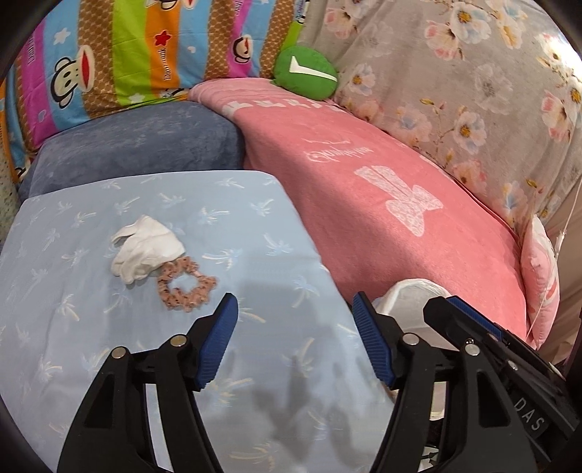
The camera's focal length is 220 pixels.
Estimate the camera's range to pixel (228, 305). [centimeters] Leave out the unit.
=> 10.5
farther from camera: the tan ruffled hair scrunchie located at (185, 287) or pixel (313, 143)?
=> pixel (313, 143)
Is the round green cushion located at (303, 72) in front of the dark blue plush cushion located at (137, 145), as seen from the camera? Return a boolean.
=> false
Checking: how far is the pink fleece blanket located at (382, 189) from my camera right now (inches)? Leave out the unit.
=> 19.0
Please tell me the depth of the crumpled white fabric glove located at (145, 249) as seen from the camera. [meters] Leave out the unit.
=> 0.241
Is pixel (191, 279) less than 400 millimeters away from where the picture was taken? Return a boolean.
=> true
